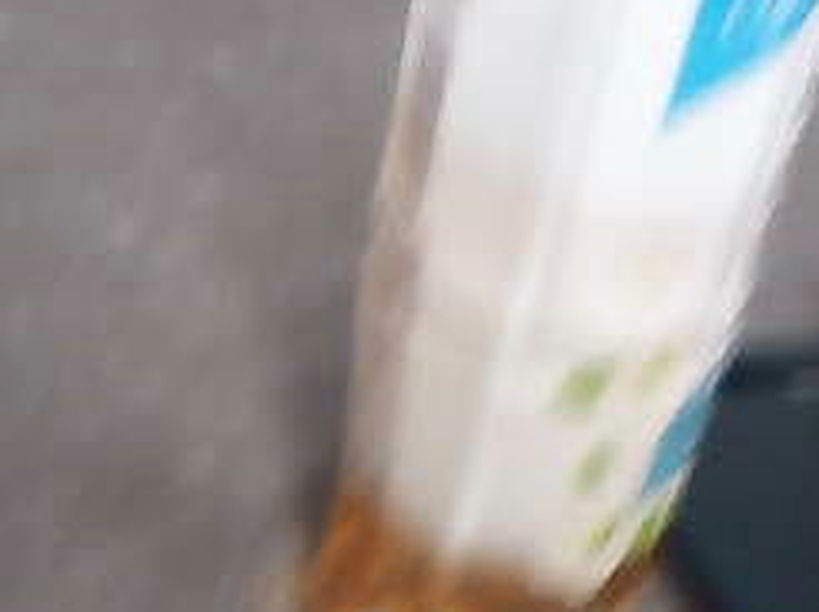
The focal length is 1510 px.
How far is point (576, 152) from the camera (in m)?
0.218
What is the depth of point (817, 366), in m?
0.419
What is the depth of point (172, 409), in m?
0.372
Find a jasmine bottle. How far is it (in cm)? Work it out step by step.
Position in the image: (593, 175)
Endpoints: (403, 49), (783, 178)
Span in the image = √((783 − 403)² + (178 − 49)²) = 401 px
Actual span ≈ 6.1 cm
Depth = focal length × actual span ÷ span in the image = 1510 × 6.1 ÷ 401 = 23.0 cm
